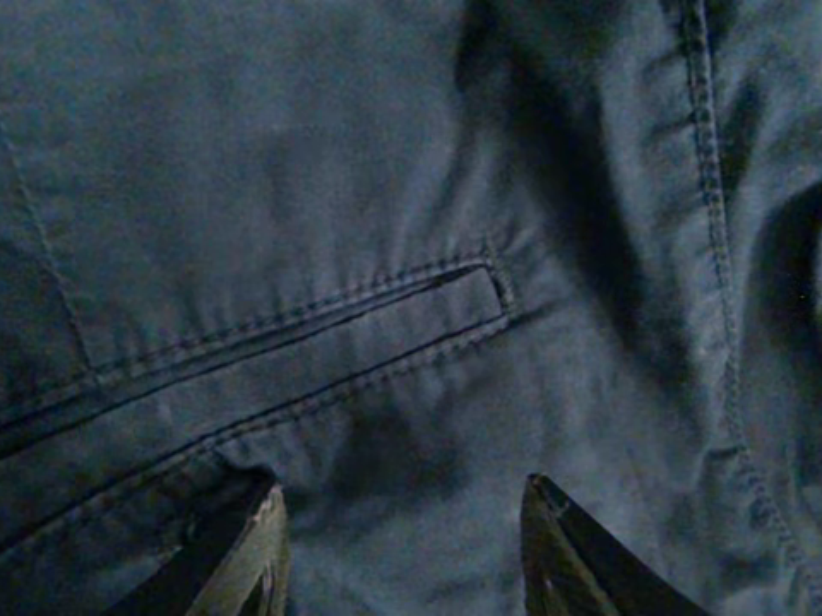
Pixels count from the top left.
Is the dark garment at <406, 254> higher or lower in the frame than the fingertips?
higher
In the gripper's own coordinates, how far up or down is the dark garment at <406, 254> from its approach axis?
up by 3.3 cm
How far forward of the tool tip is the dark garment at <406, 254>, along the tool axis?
3.5 cm
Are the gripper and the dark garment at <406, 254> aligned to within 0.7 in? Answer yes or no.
no
